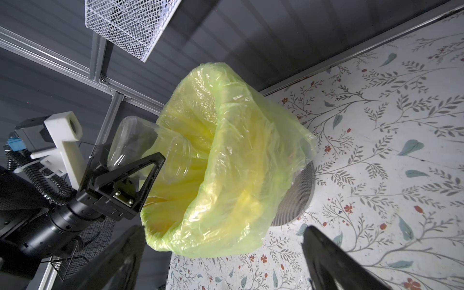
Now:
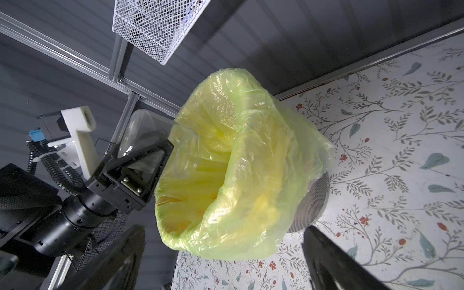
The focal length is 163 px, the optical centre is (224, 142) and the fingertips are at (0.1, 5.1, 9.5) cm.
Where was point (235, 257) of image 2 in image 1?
[222, 254]
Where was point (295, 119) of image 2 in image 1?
[276, 112]
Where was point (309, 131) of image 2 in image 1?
[291, 123]
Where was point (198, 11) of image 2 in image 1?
[174, 3]
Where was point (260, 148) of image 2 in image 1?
[239, 141]
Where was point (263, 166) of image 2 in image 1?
[243, 159]
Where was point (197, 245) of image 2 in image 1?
[180, 245]
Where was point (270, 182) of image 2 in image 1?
[250, 175]
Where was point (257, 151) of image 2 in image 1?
[236, 144]
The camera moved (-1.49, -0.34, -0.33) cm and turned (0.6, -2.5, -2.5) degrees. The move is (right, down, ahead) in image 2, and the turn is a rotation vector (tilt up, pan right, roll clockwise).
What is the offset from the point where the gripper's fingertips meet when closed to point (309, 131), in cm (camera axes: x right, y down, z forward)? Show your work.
Match in image 1: (291, 123)
Lens distortion: small
Without the rotation = (291, 123) rotated by (-0.6, 2.5, 2.5) degrees = (300, 128)
Shift in x = 300 - 309 = -9 px, too small to triangulate
Depth ≈ 21.9 cm
Right of the camera = (x - centre x) × depth / focal length = (309 - 224) × 21.9 / 163 = 11.4 cm
Down from the camera = (y - centre y) × depth / focal length = (131 - 142) × 21.9 / 163 = -1.5 cm
From the fingertips = (right, down, depth) - fingertips = (11.4, -1.5, 21.9) - (0.1, 5.1, 9.5) = (11.3, -6.6, 12.4) cm
Between the fingers? no
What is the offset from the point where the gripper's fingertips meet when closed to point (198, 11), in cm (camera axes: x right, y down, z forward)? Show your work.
Match in image 1: (174, 3)
Lens distortion: small, but non-square pixels can throw off triangulation
Depth ≈ 23.5 cm
Right of the camera ≈ -3.8 cm
Down from the camera ≈ -17.7 cm
From the fingertips = (right, down, depth) - fingertips = (-3.8, -17.7, 23.5) - (0.1, 5.1, 9.5) = (-3.9, -22.8, 14.0) cm
Between the fingers? no
